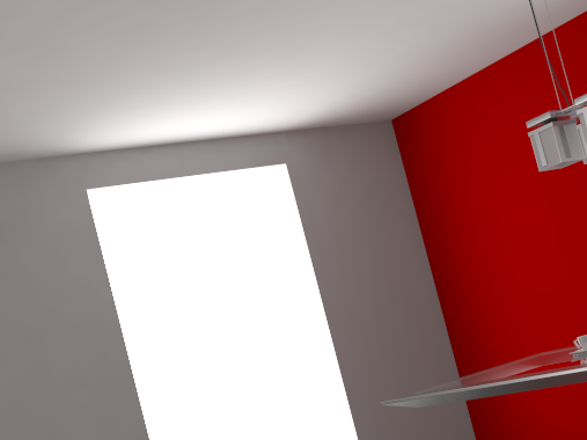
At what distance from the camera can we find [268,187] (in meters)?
6.61

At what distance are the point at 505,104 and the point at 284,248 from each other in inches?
64.7

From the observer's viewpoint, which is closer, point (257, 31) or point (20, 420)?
point (257, 31)

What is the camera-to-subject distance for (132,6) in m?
3.83

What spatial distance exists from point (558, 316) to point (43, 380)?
2.89 meters

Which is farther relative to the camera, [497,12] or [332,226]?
[332,226]

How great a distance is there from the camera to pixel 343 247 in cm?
646

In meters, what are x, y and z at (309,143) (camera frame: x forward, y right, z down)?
(6.52, 0.10, -0.48)

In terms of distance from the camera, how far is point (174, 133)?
5807mm

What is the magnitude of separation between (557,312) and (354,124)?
1832mm

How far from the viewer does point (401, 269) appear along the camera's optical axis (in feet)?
21.8

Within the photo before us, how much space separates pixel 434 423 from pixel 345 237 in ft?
4.33

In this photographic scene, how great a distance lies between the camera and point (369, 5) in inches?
176

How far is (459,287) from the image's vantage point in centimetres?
656

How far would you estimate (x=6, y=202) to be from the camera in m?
5.45

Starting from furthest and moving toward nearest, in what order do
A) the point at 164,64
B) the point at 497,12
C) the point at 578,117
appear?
the point at 497,12 > the point at 164,64 > the point at 578,117

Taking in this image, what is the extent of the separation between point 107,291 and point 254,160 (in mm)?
1270

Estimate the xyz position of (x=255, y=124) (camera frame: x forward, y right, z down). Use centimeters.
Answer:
(607, -22, -55)

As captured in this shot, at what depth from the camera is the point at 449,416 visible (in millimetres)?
6555

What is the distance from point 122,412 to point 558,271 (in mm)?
2568

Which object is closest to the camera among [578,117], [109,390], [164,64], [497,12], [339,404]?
[578,117]

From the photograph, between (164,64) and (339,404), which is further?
(339,404)

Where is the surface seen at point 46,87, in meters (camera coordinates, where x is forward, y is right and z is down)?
(4.48, -1.04, -0.56)
